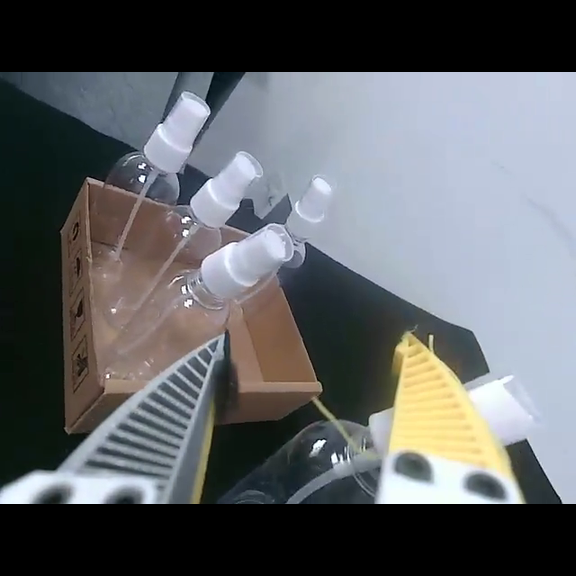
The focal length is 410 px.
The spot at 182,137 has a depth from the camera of 23.5 cm.
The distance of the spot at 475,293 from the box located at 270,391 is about 72.8 cm.
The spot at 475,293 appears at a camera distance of 87.0 cm.
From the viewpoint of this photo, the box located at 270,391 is 28.0 cm away.
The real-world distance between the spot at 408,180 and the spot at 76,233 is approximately 92.2 cm.
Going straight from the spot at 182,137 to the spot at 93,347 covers 12.5 cm.
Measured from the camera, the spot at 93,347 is 20.7 cm away.
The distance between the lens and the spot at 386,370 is 48.7 cm.
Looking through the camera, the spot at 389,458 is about 7.9 cm away.
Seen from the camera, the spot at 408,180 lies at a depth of 103.6 cm.
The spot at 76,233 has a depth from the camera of 27.2 cm.
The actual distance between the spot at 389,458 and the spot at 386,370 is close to 42.8 cm.
